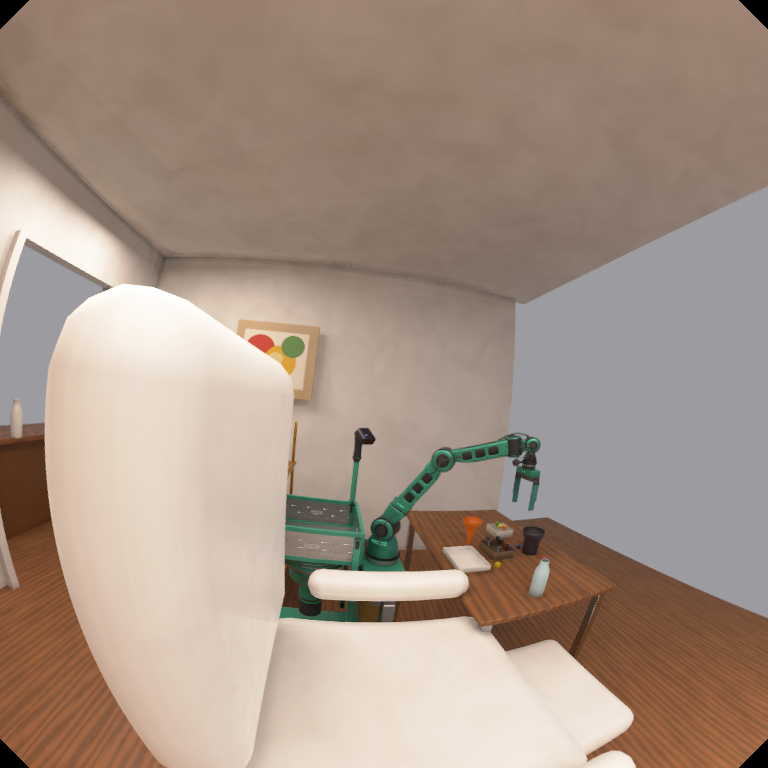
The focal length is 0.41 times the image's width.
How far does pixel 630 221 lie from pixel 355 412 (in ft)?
9.63

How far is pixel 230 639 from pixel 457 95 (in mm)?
1887

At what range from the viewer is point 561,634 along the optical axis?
59.58 inches

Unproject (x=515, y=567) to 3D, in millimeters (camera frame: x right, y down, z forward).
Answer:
(690, 963, 1359)

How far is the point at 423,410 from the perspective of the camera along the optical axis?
10.580 ft

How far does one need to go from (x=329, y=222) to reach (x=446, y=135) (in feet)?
4.22

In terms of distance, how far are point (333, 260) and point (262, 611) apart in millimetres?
3080

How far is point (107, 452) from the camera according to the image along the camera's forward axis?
187mm

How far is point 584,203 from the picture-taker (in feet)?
5.01

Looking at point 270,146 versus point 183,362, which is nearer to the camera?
point 183,362

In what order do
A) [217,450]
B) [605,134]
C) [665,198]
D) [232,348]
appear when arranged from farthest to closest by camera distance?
[665,198], [605,134], [232,348], [217,450]

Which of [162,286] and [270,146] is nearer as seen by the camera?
[270,146]

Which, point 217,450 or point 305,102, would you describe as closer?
point 217,450

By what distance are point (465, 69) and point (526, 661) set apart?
8.357 feet

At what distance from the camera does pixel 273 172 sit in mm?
1645

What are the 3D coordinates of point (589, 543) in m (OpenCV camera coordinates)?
(2.661, 2.065, 3.107)

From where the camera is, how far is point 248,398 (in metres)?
0.43

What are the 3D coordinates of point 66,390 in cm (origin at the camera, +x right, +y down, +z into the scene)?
(-27.2, 0.6, 17.2)

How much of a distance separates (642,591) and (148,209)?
221.99 inches

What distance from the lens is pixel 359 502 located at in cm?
307.6

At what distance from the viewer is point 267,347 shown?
2904mm

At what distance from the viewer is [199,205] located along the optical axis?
6.394 feet

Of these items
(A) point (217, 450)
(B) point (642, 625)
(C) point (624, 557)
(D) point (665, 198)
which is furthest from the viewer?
(C) point (624, 557)
